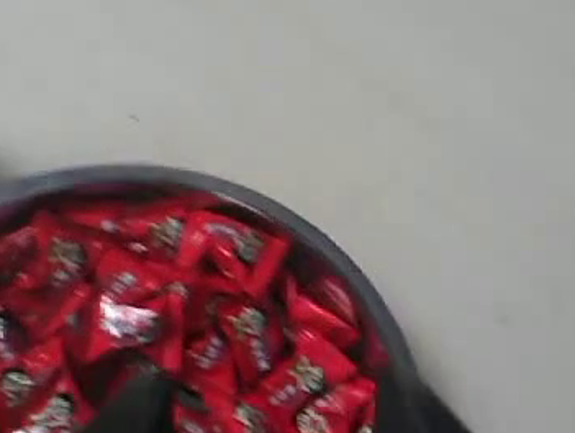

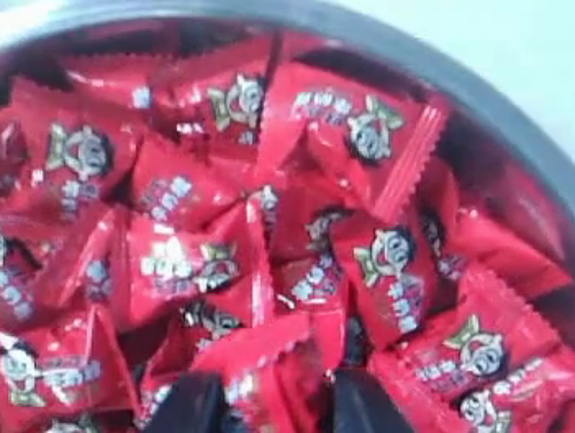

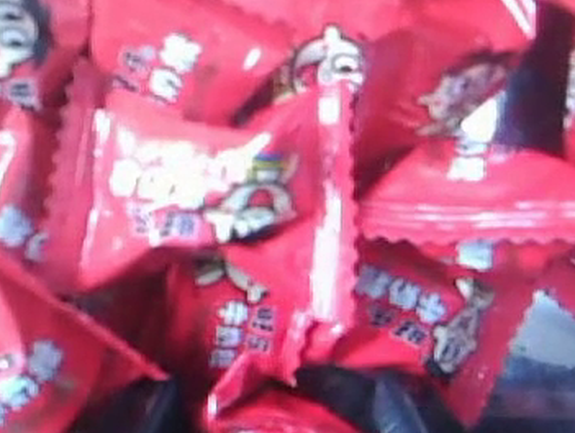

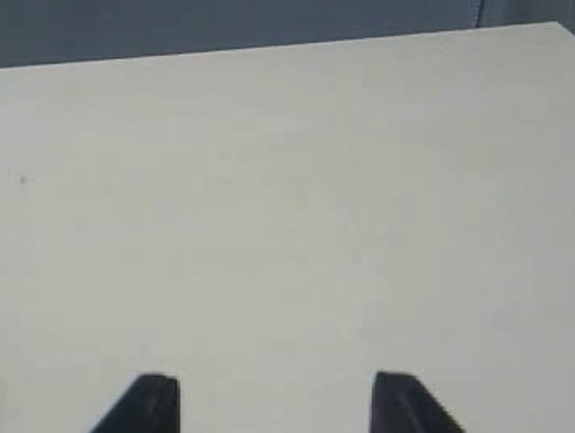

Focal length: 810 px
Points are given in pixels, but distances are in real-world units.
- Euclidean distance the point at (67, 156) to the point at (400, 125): 0.227 m
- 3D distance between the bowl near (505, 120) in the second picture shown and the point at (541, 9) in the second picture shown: 0.056 m
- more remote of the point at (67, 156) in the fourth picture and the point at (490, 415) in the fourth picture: The point at (67, 156) in the fourth picture
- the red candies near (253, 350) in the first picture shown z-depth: 0.321 m
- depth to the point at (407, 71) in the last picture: 0.636 m
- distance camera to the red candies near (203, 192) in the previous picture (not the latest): 0.102 m
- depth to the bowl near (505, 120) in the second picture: 0.185 m
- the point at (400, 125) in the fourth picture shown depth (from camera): 0.563 m
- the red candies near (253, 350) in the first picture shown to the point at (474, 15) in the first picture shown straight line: 0.219 m
